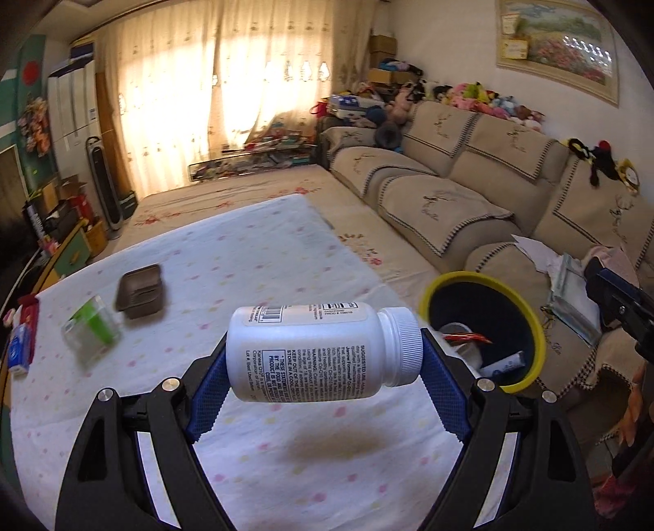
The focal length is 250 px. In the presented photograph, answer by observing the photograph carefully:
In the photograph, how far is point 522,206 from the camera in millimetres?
1014

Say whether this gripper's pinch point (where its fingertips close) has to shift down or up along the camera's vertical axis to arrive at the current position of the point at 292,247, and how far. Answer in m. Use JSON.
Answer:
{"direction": "up", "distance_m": 0.066}

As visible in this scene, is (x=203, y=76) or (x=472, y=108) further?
(x=203, y=76)

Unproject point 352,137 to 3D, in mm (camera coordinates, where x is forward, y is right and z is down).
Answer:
(1854, 234, -1081)

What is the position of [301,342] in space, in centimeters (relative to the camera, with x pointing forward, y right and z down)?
(9.1, -0.9, 2.7)

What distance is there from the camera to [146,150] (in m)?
1.896

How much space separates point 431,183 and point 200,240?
4.111 feet

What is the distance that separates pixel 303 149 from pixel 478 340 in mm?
2406

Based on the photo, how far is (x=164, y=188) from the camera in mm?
2195

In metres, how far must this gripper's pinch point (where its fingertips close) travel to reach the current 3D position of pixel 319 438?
0.105

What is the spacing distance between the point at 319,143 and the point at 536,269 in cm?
219.0

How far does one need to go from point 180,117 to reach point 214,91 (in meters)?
0.434

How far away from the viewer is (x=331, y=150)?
6.225 feet

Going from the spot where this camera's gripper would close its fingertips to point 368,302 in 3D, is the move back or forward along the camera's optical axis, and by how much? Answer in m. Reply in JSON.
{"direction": "forward", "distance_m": 0.149}

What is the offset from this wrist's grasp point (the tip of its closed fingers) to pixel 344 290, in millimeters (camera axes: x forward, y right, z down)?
(163, 24, -10)

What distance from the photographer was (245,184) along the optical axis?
195.3 cm

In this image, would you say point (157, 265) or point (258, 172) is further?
point (258, 172)

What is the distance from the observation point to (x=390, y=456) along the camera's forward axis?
0.153 meters

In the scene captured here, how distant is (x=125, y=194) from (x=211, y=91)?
1.362 metres

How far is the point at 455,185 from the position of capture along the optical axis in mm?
1272

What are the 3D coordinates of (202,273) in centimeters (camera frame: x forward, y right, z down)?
(30.1, -16.0, 0.6)

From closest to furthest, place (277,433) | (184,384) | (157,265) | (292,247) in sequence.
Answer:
(184,384), (277,433), (157,265), (292,247)

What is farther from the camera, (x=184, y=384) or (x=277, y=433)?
(x=277, y=433)

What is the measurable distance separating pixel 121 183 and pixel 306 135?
6.701 feet

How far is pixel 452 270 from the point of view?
3.252 feet

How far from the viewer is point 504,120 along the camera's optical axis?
42.27 inches

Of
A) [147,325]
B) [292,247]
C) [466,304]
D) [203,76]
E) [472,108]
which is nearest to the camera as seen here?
[147,325]
